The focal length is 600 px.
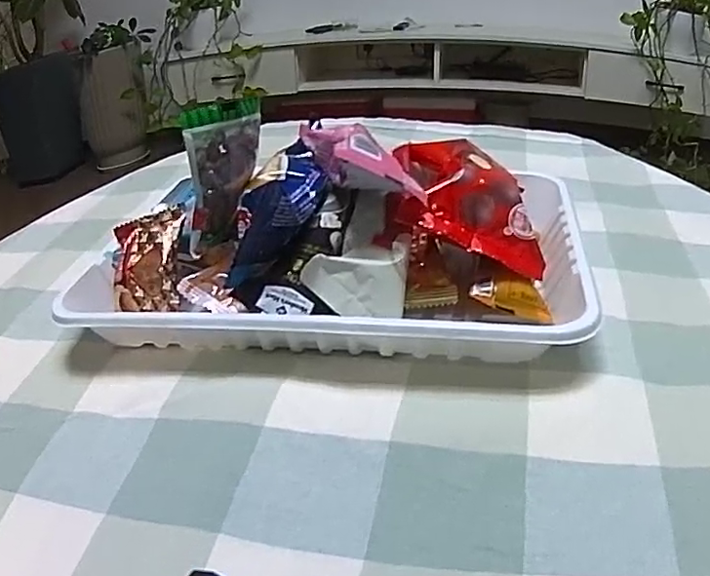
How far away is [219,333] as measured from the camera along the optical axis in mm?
261

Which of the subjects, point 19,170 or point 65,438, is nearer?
point 65,438

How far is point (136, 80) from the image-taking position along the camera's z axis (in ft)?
6.981

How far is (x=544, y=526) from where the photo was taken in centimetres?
18.1

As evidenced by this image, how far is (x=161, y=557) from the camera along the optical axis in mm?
181

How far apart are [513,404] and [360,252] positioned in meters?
0.093

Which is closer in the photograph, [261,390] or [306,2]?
[261,390]

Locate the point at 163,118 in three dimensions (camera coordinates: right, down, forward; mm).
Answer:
(-752, -668, 2177)

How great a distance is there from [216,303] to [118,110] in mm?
2191

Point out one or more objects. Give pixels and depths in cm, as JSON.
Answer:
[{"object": "green-and-white checked tablecloth", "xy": [480, 471], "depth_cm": 20.5}, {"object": "red bag", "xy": [470, 203], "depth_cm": 27.1}]

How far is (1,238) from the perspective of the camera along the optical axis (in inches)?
74.52

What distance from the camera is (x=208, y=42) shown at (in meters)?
2.081

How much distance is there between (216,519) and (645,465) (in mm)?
160

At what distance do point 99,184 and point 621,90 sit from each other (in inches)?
73.85

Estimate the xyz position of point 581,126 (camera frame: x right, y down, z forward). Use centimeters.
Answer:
(81.3, -63.6, 208.4)

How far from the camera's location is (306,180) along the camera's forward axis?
297 millimetres

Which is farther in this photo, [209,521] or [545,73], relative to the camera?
[545,73]

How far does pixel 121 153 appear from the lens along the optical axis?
225.2 centimetres
